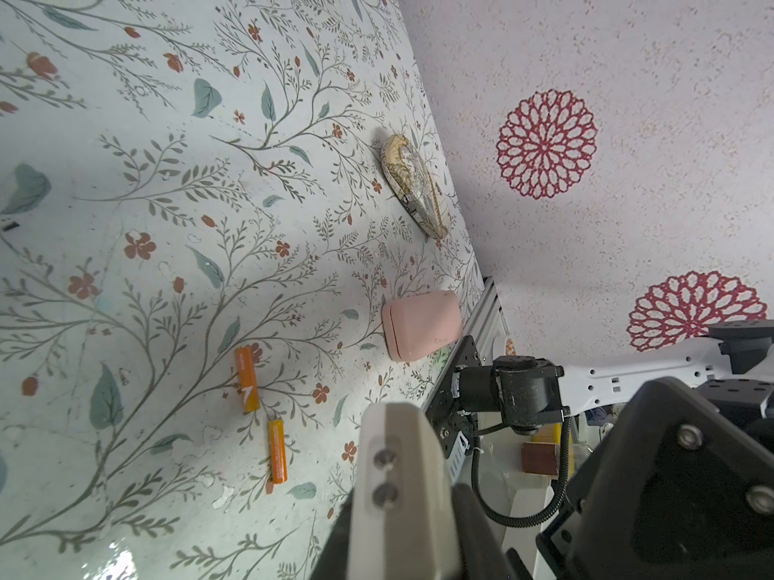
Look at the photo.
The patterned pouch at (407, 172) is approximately 5.3 cm in width.
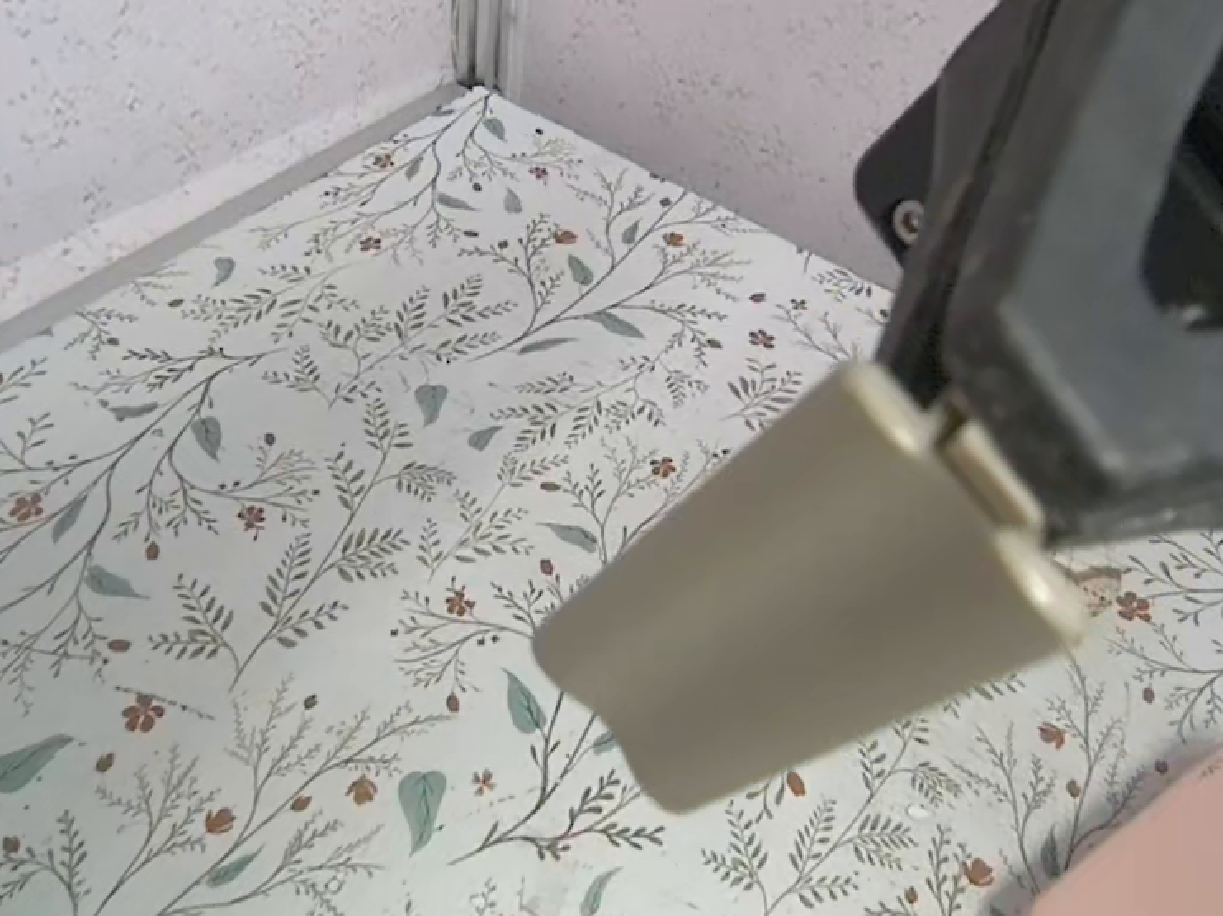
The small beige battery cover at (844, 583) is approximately 2.3 cm in width.
